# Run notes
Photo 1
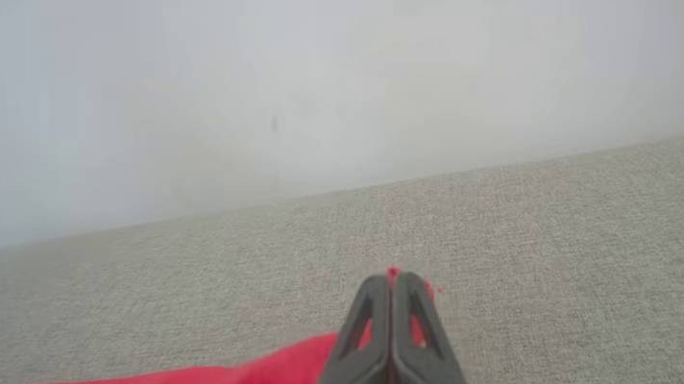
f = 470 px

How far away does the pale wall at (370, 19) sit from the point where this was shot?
39.8 cm
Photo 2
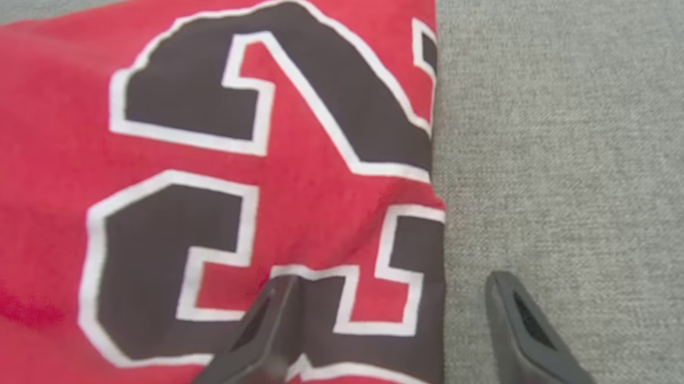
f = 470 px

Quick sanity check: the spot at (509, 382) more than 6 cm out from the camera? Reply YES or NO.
YES
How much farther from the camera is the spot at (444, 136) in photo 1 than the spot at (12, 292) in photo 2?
33.2 cm
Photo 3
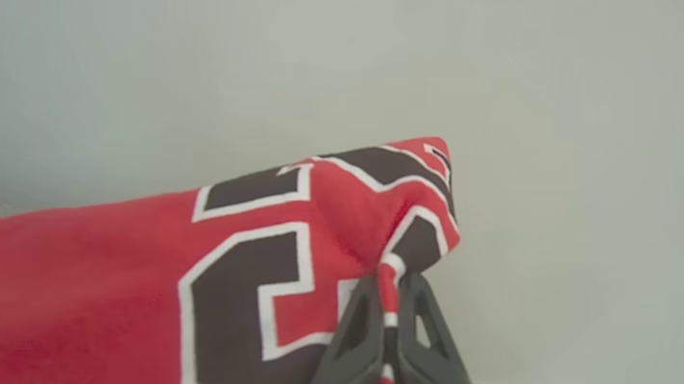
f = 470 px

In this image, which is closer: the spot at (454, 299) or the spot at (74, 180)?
The spot at (74, 180)
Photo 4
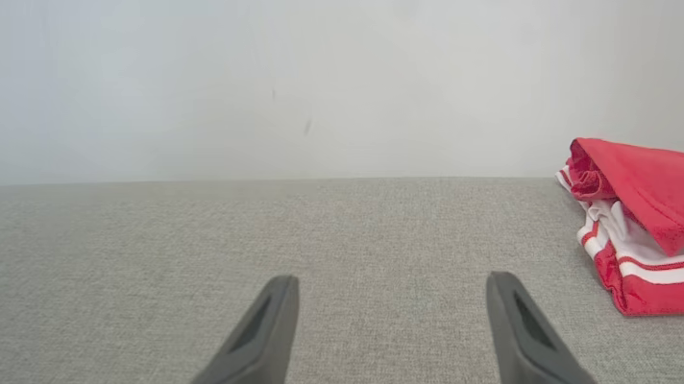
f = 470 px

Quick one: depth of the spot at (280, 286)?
10.4 cm
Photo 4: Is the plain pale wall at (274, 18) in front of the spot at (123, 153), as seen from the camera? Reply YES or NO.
YES
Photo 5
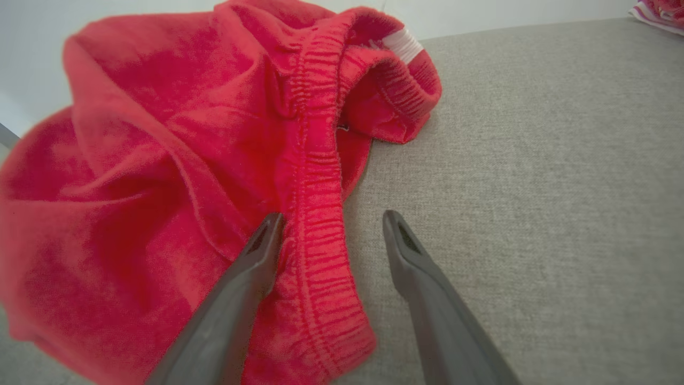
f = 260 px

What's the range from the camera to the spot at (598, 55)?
15.0 cm
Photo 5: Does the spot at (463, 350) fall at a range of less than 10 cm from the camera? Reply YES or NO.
YES
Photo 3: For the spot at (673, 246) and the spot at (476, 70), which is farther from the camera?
The spot at (673, 246)
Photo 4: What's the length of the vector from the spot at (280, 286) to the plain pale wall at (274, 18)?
47.1 cm
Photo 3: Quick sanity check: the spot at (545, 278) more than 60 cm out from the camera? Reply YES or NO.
NO
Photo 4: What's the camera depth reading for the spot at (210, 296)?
24.7 cm
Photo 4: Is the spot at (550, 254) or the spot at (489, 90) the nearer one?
The spot at (550, 254)
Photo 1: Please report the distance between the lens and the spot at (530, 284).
18.0 cm
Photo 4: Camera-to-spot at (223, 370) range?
8.1 cm
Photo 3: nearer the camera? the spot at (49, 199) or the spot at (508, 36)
The spot at (508, 36)
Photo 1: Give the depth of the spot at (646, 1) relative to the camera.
35.7 cm
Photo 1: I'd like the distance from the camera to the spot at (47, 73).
45.9 cm
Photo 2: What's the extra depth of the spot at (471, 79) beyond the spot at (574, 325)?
5.2 cm
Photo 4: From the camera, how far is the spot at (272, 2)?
52.5 cm
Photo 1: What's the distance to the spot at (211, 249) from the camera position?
27.8 cm
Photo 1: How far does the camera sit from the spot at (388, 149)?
44.8 cm
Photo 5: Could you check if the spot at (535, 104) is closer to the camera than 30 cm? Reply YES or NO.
YES
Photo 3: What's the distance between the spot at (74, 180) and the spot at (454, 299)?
33.7 cm
